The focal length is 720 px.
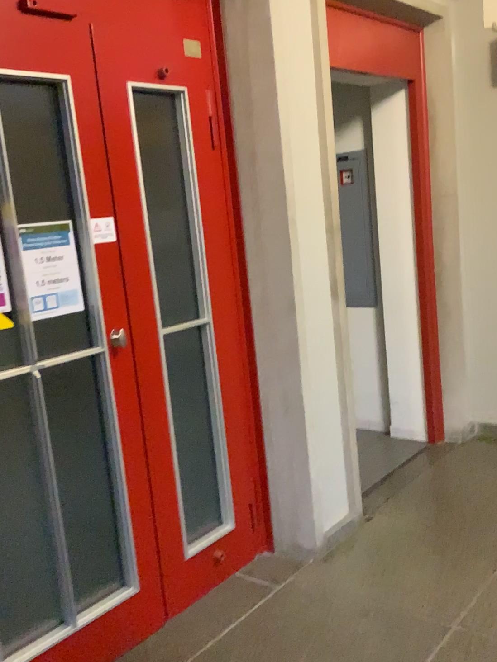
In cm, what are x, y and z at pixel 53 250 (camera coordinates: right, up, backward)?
(-62, 26, -230)

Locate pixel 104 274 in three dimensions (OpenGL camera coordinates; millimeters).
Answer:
(-485, 190, -2421)

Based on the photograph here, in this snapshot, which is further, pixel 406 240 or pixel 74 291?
pixel 406 240

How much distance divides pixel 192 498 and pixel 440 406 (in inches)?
78.6

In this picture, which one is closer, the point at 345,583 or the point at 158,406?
the point at 158,406

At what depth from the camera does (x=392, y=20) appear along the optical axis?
3.55 m

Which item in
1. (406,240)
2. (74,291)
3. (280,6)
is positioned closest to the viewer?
(74,291)

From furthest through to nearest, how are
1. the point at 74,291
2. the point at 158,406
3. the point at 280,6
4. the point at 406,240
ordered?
the point at 406,240
the point at 280,6
the point at 158,406
the point at 74,291

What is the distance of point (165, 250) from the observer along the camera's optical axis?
10.2ft

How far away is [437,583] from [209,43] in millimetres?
2260

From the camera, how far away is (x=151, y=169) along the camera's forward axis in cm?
276

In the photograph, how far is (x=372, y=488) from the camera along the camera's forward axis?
3.74 metres

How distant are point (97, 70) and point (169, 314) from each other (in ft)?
3.72

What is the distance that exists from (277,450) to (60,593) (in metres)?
1.05

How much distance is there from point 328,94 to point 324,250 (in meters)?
1.40

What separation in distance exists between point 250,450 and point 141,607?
75cm

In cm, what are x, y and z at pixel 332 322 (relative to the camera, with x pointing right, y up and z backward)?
(36, 4, -313)

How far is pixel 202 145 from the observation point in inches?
110

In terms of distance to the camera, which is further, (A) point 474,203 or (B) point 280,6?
(A) point 474,203

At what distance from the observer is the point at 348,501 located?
10.8ft

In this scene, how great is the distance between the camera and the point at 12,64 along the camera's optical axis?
2071 millimetres

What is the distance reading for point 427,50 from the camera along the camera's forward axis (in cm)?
389

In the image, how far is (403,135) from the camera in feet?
13.2
